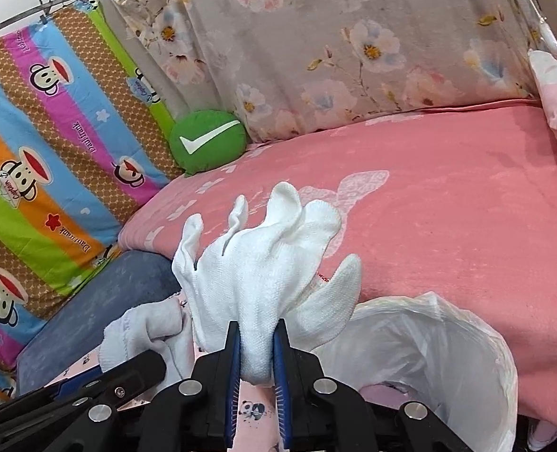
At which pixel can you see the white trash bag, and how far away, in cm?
(436, 345), 30.7 cm

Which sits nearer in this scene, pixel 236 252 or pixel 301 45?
pixel 236 252

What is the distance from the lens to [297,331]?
12.0 centimetres

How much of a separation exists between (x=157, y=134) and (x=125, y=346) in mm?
1283

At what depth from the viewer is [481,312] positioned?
0.253 meters

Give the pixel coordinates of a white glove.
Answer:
(265, 270)

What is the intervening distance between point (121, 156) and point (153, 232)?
0.438 m

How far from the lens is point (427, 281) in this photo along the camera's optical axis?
0.316 m

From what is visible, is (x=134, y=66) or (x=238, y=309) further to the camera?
(x=134, y=66)

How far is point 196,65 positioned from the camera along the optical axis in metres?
1.096

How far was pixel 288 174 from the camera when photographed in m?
0.796

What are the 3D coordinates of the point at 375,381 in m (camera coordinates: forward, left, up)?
(0.394, -0.156, -0.237)

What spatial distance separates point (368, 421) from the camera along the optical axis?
2.29 inches

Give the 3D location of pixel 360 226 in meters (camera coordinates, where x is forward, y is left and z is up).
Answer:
(0.461, -0.131, 0.000)

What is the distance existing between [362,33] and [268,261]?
2.799ft

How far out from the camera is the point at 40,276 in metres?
0.823

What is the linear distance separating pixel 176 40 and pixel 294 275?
126.7cm

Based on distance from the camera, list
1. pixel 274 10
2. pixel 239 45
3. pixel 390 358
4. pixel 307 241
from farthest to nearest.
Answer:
pixel 239 45 > pixel 274 10 > pixel 390 358 > pixel 307 241

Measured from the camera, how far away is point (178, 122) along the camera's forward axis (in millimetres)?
1283
